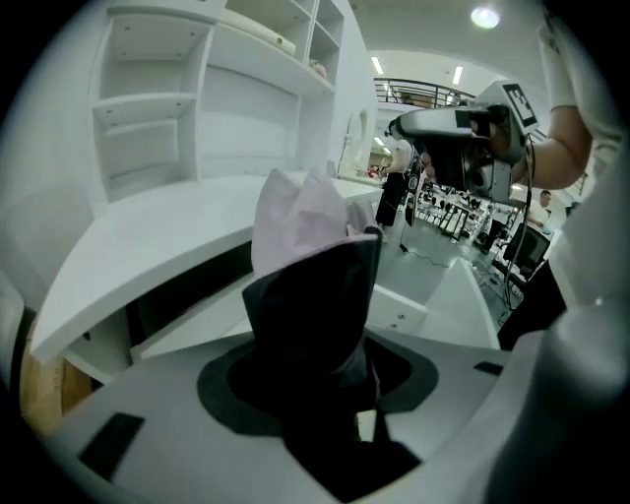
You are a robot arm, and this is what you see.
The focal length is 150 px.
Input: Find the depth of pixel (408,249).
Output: 176 centimeters
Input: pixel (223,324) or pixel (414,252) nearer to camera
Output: Pixel (223,324)
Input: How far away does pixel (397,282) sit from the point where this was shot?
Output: 122 centimeters
